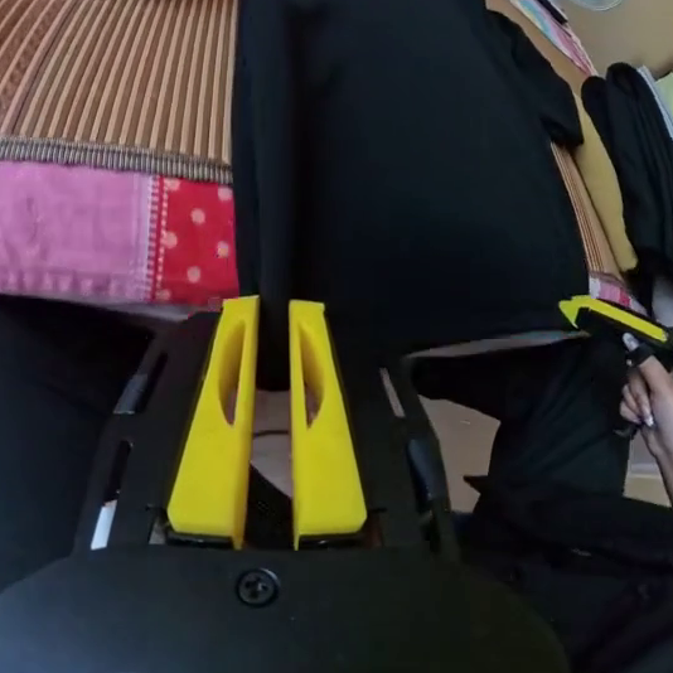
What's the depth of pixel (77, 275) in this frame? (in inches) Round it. approx. 7 in
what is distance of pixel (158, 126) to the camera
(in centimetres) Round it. approx. 19 cm
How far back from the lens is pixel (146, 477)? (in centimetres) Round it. approx. 6 cm
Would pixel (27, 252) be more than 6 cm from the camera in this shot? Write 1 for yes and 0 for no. 1
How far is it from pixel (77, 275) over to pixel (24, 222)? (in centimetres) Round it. approx. 5 cm
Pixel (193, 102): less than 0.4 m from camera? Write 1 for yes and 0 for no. 1
